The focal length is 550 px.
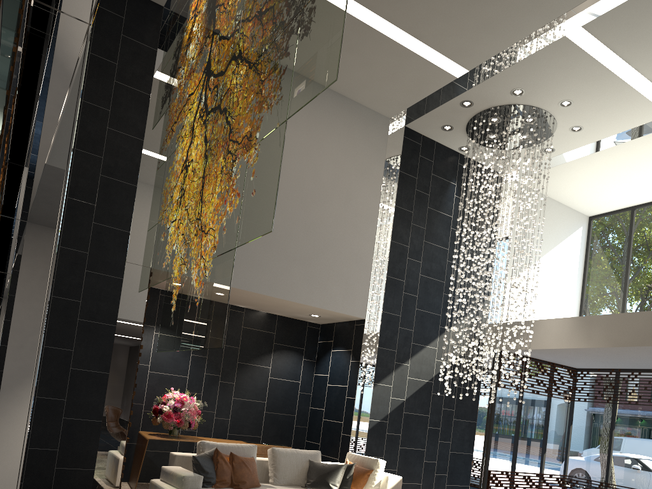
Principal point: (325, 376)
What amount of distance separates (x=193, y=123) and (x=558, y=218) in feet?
28.3

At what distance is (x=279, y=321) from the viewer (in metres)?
8.95

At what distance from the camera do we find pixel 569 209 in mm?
10870

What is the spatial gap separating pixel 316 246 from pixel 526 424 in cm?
538

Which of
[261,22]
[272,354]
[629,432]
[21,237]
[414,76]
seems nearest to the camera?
[21,237]

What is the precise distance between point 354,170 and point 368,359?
2.81 metres

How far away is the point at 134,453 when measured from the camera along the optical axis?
7778 mm

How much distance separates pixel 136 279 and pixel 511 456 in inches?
283

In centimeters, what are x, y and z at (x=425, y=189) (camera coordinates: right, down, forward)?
(161, -302, 887)

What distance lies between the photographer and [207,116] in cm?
389

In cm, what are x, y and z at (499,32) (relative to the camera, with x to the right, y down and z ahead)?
(200, -397, 632)

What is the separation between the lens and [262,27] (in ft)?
10.5

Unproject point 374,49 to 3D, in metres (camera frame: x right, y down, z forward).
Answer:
(0.60, -4.11, 6.90)

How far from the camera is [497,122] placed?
7893 millimetres

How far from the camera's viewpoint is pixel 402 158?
861 cm

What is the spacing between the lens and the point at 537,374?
10289 mm

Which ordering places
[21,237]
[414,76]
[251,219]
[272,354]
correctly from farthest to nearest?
[272,354] → [414,76] → [251,219] → [21,237]

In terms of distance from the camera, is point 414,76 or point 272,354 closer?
point 414,76

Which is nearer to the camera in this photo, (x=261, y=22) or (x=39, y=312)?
(x=39, y=312)

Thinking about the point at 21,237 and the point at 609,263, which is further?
the point at 609,263

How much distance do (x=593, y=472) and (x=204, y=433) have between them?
729 centimetres

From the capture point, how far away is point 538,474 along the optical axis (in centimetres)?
1034

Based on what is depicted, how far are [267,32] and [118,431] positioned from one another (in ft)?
15.4
